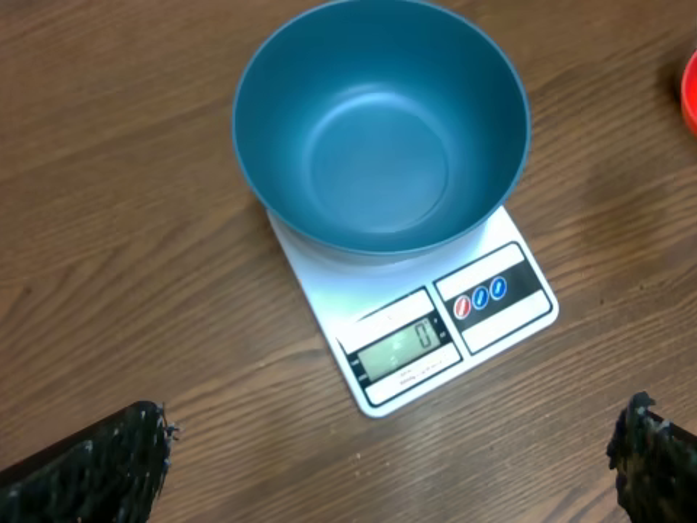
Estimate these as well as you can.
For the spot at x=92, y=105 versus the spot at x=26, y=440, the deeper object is the spot at x=92, y=105.
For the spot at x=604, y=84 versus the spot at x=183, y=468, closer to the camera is the spot at x=183, y=468.
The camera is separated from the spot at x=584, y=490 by 29.3 centimetres.
